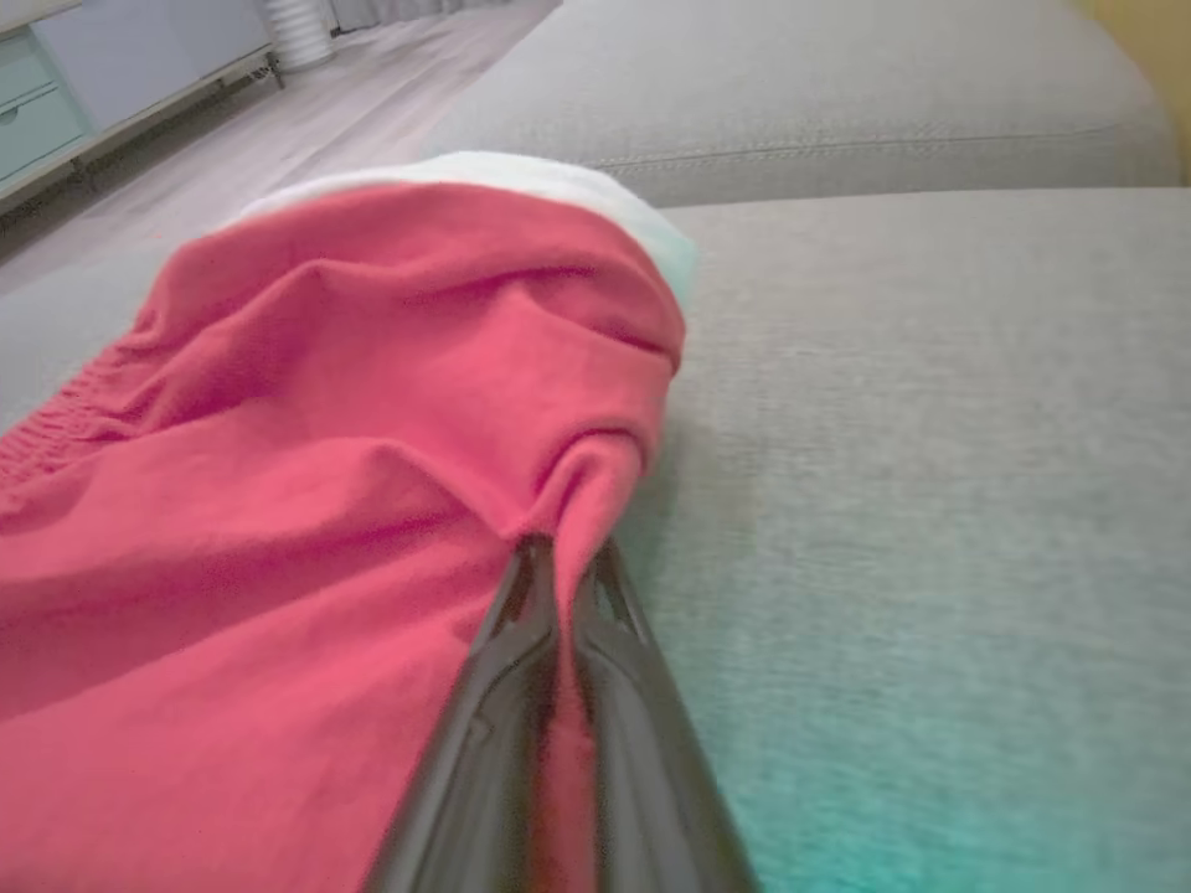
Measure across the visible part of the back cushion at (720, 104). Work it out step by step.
Real span ≈ 49.2 cm
Edge pixels: (457, 104), (1163, 104)
Apparent span = 1163 - 457 = 706 px
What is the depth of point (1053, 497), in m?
0.116
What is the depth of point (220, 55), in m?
2.272
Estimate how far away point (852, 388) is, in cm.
14.7
